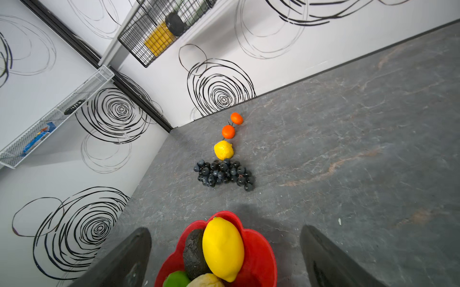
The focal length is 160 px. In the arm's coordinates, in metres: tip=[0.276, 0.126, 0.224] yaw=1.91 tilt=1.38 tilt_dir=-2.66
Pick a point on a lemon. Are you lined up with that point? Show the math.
Lemon: at (222, 241)
Where the gripper would land if it went straight down: below the image
Gap right in the image ~ -0.106 m
Gap up in the image ~ 0.062 m
Image right, in the arm's axes = (cos(yaw), sin(yaw)) = (cos(1.91), sin(1.91)) = (-0.333, 0.943)
Image up, in the arm's axes = (-sin(yaw), cos(yaw)) = (-0.943, -0.333)
Move = gap right * image right + gap up * image up = -0.106 * (-0.333, 0.943) + 0.062 * (-0.943, -0.333) = (-0.023, -0.121) m
Goal = tip + move = (0.276, 0.126) + (-0.023, -0.121) = (0.253, 0.005) m
Distance to move = sqrt((-0.023)**2 + (-0.121)**2) = 0.123 m
Lined up (within 0.02 m)? 0.123 >= 0.02, so no
